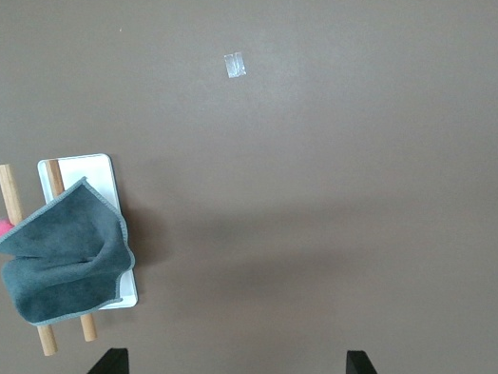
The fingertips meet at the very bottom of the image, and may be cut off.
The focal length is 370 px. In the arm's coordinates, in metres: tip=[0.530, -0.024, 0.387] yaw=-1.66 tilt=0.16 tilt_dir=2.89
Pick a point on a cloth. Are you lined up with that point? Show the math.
Cloth: pixel (72, 254)
Where the gripper would land: (261, 195)
Gap right in the image: about -0.219 m
Gap up in the image: about -0.042 m
Image right, in the arm's axes = (cos(yaw), sin(yaw)) = (cos(-1.66), sin(-1.66)) = (-0.089, -0.996)
Image up, in the arm's axes = (-sin(yaw), cos(yaw)) = (0.996, -0.089)
Move = gap right * image right + gap up * image up = -0.219 * (-0.089, -0.996) + (-0.042) * (0.996, -0.089) = (-0.022, 0.222) m
Goal = tip + move = (0.530, -0.024) + (-0.022, 0.222) = (0.508, 0.198) m
Length of the move = sqrt((-0.022)^2 + 0.222^2) = 0.223 m
Lined up (within 0.02 m)? 0.223 >= 0.02, so no
